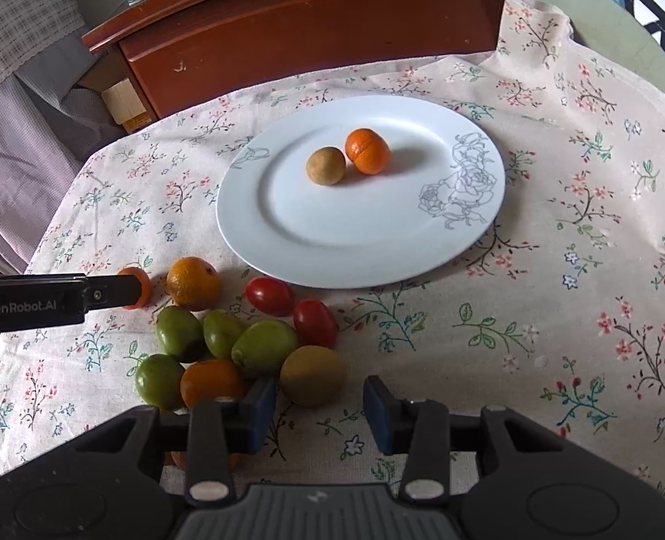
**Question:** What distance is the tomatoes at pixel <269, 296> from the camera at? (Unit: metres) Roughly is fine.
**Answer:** 0.20 m.

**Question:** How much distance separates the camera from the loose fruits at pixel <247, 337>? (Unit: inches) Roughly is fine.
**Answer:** It's 7 in away.

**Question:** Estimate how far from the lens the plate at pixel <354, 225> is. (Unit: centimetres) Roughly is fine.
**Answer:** It's roughly 23 cm from the lens.

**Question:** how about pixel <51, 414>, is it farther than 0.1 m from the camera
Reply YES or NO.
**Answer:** YES

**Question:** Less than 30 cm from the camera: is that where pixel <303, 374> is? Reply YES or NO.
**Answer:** YES

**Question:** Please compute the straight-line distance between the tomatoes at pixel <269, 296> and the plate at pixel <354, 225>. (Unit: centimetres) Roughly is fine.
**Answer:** ~7 cm

